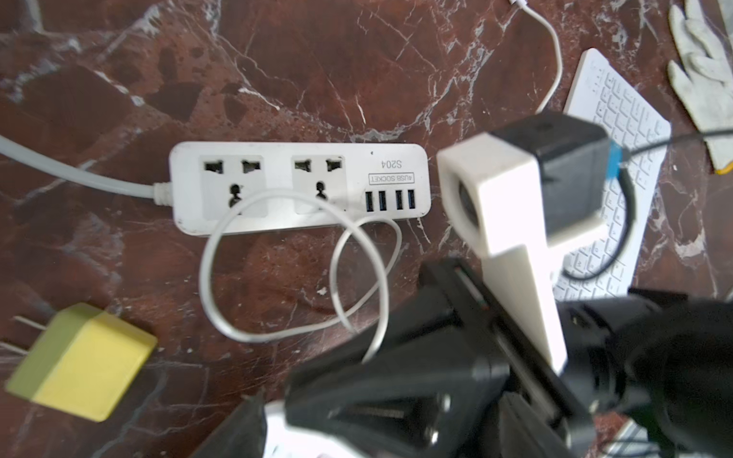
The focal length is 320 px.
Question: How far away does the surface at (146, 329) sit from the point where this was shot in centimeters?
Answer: approx. 20.1 centimetres

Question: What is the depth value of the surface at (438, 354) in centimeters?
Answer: approx. 12.7 centimetres

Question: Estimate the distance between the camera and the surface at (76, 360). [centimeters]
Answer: approx. 16.9 centimetres

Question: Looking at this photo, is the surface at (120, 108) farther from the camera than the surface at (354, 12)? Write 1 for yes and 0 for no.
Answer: 0

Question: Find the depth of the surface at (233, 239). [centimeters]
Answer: approx. 21.6 centimetres

